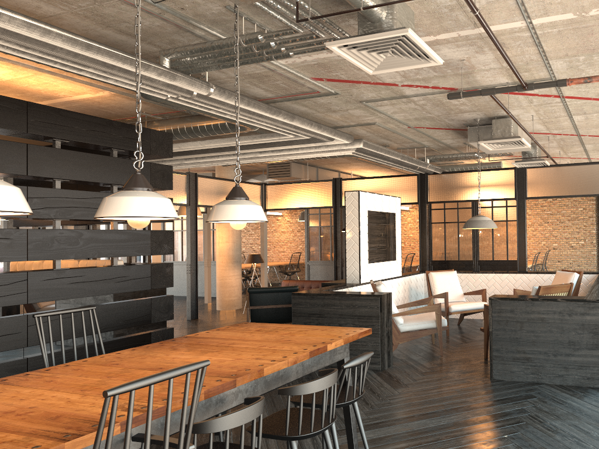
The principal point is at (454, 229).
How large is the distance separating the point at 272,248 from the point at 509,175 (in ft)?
34.7

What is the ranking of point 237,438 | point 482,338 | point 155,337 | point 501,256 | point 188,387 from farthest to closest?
1. point 501,256
2. point 482,338
3. point 155,337
4. point 237,438
5. point 188,387

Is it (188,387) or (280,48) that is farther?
(280,48)

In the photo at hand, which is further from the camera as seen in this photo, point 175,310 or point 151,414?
point 175,310

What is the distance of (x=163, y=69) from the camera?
3.74 meters

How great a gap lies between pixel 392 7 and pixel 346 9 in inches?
19.5

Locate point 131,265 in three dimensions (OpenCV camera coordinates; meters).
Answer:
(-3.51, 0.40, 5.31)

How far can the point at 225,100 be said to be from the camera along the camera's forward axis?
4362mm

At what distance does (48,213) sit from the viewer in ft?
14.9

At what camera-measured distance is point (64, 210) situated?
4683 millimetres

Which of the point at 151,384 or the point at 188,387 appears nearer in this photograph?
the point at 151,384

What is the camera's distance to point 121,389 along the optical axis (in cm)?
138

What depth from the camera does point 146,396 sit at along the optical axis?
6.69 ft

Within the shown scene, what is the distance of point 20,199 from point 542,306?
392 cm

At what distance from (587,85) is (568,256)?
851 cm

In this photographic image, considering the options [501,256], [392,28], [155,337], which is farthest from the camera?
[501,256]

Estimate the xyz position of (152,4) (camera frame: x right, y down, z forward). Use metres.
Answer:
(-2.08, -1.56, 3.36)

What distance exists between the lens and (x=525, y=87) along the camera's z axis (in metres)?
4.30

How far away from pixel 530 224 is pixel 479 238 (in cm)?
376

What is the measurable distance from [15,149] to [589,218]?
38.5 feet

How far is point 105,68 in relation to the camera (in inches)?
139

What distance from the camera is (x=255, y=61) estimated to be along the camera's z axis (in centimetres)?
392

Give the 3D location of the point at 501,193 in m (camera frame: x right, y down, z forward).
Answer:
(0.89, -0.67, 9.18)
